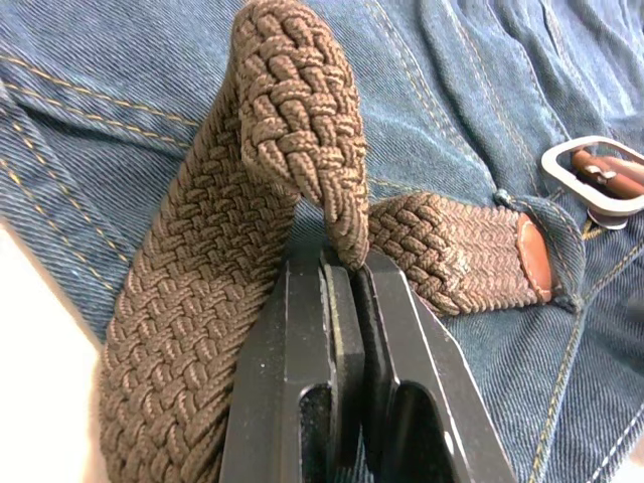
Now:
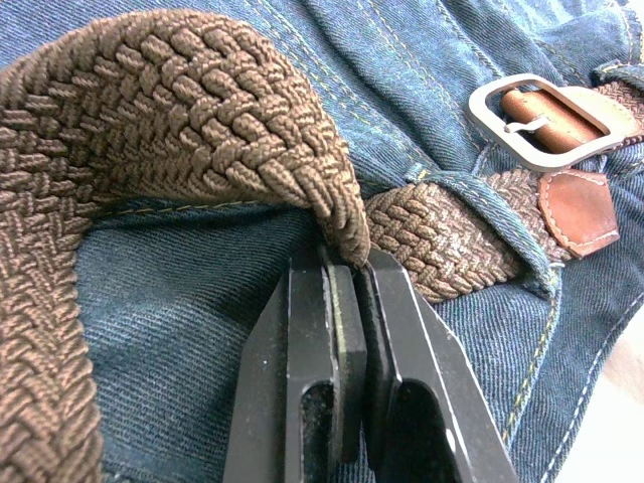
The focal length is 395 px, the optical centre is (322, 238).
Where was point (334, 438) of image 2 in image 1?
on the gripper
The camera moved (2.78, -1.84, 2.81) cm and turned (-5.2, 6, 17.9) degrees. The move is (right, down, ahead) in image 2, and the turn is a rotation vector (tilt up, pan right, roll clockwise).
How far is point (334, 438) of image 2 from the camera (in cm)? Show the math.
In image 1: it moves with the camera, so can't triangulate
Estimated depth ≈ 6.1 cm
